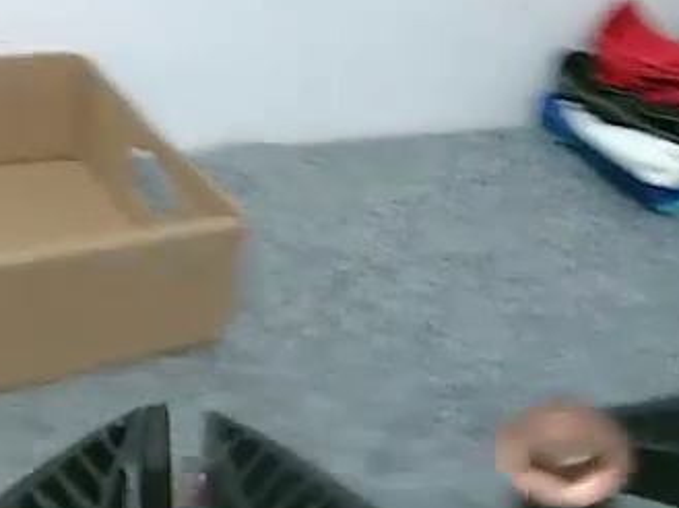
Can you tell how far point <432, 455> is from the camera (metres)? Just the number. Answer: 0.413
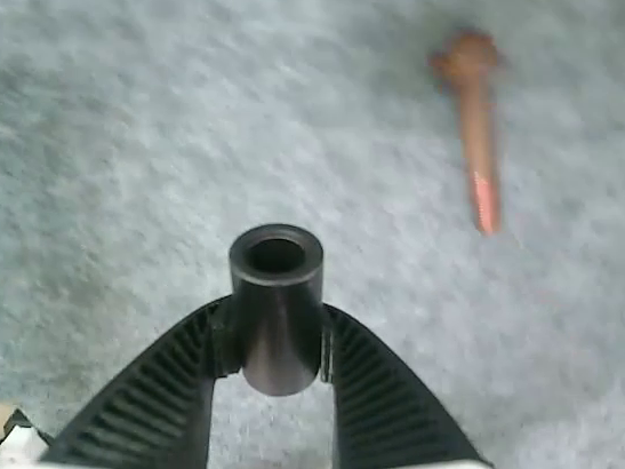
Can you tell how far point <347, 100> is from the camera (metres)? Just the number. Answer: 0.176
